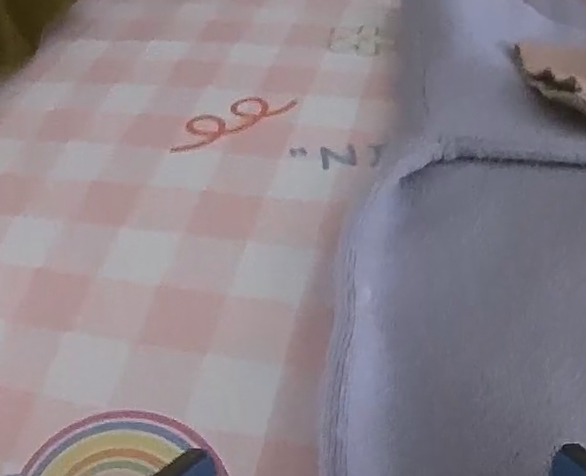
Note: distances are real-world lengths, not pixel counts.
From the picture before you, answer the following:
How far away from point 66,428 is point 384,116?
193 millimetres

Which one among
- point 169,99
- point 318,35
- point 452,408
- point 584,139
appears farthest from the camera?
point 318,35

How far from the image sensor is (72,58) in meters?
0.362

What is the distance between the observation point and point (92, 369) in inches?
8.13

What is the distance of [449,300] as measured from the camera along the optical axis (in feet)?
0.695

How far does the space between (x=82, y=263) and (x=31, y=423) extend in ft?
0.223

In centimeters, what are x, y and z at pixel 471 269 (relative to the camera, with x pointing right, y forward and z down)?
(6.0, 22.1, 1.0)

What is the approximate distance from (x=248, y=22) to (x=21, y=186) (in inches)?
6.76

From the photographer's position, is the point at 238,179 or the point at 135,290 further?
the point at 238,179

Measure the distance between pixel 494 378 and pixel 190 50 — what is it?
250mm

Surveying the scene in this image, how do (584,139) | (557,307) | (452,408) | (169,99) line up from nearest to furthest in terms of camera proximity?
(452,408) → (557,307) → (584,139) → (169,99)

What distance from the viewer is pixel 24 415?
0.637 feet

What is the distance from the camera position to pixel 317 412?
0.628ft

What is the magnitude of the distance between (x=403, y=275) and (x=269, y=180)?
7.7cm

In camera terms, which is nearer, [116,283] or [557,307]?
[557,307]

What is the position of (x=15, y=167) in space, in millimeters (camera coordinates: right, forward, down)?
(-128, 288, -34)

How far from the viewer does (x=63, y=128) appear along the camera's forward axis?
1.007 ft

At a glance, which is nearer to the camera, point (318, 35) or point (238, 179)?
point (238, 179)

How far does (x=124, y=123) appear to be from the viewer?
306 mm

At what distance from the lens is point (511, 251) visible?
0.226 meters

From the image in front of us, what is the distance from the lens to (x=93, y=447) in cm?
18.6

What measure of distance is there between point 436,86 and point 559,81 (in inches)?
2.17

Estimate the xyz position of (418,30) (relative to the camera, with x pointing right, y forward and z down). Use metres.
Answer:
(0.060, 0.317, -0.104)
